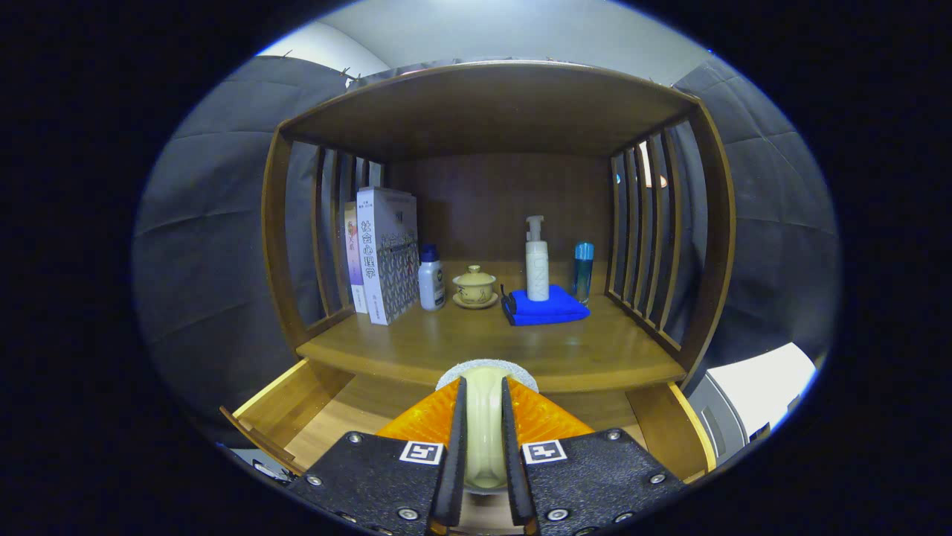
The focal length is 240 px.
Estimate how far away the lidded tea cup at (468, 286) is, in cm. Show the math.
True span ~ 7.2 cm
Opposite edges: (454, 286), (494, 286)
Span in the image = 494 - 454 = 40 px
Distance from the camera = focal length * true span / span in the image = 240 * 7.2 / 40 = 43.2 cm
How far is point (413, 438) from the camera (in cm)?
7.2
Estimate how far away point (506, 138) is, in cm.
37.8
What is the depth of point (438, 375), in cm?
25.3
